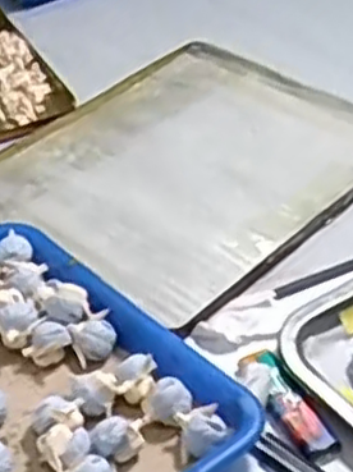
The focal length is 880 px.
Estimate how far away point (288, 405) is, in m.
0.508
